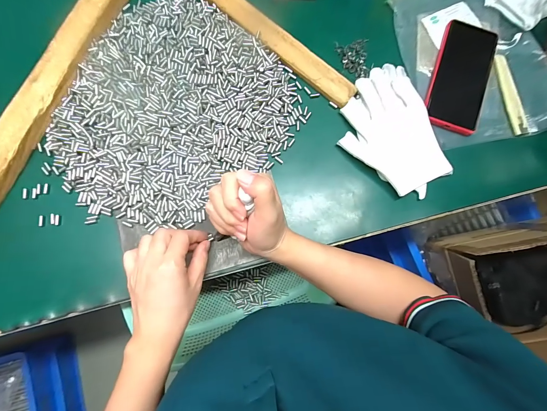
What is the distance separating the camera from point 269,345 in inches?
9.34

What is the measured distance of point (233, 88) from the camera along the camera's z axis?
37.4 centimetres

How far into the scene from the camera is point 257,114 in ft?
1.21

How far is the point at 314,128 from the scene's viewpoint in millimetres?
374

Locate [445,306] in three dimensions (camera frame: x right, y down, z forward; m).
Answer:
(0.177, 0.103, 0.277)

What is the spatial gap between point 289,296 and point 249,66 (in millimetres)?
364

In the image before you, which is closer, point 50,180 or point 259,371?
point 259,371

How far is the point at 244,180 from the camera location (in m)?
0.23

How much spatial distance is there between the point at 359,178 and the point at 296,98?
0.14 metres

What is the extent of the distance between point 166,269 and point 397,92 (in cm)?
37.2

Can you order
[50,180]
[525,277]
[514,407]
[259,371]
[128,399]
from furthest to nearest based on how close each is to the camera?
[525,277] → [50,180] → [128,399] → [259,371] → [514,407]

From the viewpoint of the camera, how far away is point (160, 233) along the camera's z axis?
0.991ft

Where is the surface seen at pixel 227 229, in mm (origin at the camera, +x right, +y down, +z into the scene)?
(-47, 24, 274)

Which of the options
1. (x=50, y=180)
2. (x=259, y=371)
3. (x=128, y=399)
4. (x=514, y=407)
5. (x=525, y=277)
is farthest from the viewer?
(x=525, y=277)

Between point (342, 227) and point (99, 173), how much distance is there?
317mm

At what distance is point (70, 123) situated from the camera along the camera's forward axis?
350mm

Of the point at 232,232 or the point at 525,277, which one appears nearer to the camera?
the point at 232,232

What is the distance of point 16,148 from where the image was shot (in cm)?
33.8

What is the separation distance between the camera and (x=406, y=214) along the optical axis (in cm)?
35.6

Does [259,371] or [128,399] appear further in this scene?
[128,399]

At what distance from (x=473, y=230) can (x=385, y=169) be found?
0.43 m

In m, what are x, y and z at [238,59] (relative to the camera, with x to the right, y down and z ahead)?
(-0.048, -0.203, 0.375)

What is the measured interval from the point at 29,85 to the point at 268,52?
0.32 meters
